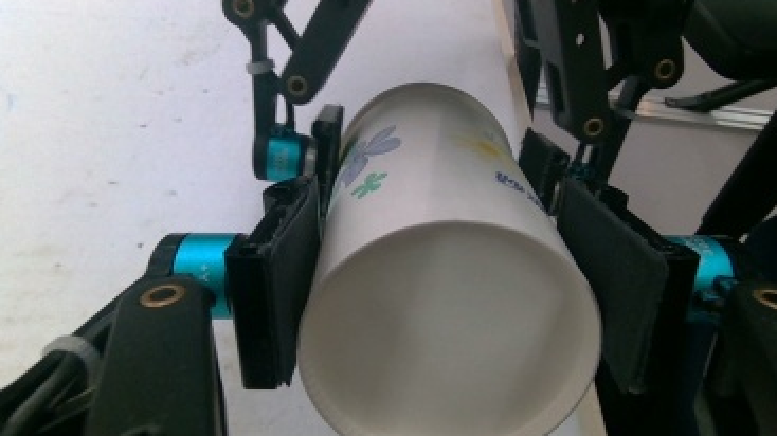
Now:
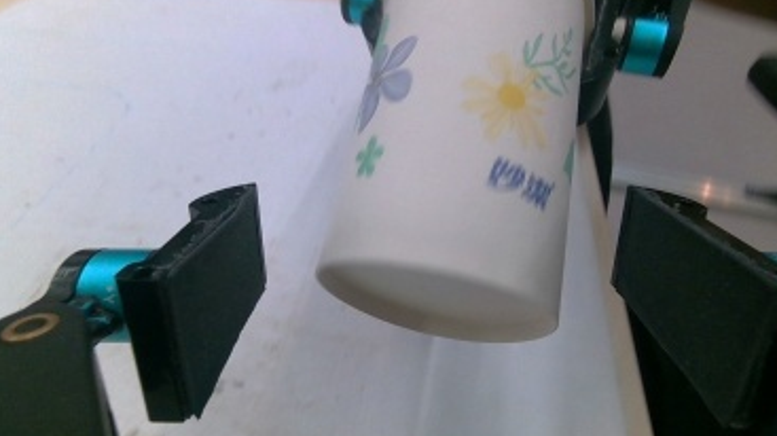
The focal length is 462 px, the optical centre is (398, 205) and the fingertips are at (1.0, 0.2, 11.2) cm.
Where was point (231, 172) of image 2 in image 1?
[152, 171]
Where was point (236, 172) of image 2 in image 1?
[157, 170]
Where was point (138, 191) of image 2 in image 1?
[45, 206]
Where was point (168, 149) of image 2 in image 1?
[70, 149]
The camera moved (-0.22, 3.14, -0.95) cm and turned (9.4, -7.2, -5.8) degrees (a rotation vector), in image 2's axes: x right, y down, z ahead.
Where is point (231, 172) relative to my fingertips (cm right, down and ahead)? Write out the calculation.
Match in image 1: (152, 171)
Lens distortion: small
Corrected for the turn = (152, 171) rotated by (-9.4, 7.2, 5.8) degrees = (223, 226)
Disparity in y = 226 - 172 = 54 px
Pixels from centre = 226 - 205 = 21 px
Depth = (focal length * move down - pixels from centre * move ahead) / disparity = (462 * 3.14 - 21 * (-0.95)) / 54 = (1450.68 - (-19.95)) / 54 = 1470.63 / 54 = 27.2 cm
Right of the camera = (x - centre x) * depth / focal length = (231 - 398) * 27.2 / 462 = -9.8 cm
Down from the camera = (y - centre y) * depth / focal length = (172 - 205) * 27.2 / 462 = -1.9 cm
Offset = (right, down, depth) - fingertips = (-9.8, -1.9, 27.2) - (1.0, 0.2, 11.2) = (-10.8, -2.1, 16.0) cm
Between the fingers? no
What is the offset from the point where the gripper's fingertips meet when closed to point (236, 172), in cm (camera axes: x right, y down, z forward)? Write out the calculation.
Match in image 1: (157, 170)
Lens distortion: small
Corrected for the turn = (157, 170) rotated by (-9.4, 7.2, 5.8) degrees = (228, 226)
Disparity in y = 226 - 172 = 54 px
Pixels from centre = 226 - 205 = 21 px
Depth = (focal length * move down - pixels from centre * move ahead) / disparity = (462 * 3.14 - 21 * (-0.95)) / 54 = (1450.68 - (-19.95)) / 54 = 1470.63 / 54 = 27.2 cm
Right of the camera = (x - centre x) * depth / focal length = (236 - 398) * 27.2 / 462 = -9.5 cm
Down from the camera = (y - centre y) * depth / focal length = (172 - 205) * 27.2 / 462 = -1.9 cm
Offset = (right, down, depth) - fingertips = (-9.5, -1.9, 27.2) - (1.0, 0.2, 11.2) = (-10.5, -2.1, 16.0) cm
Between the fingers? no
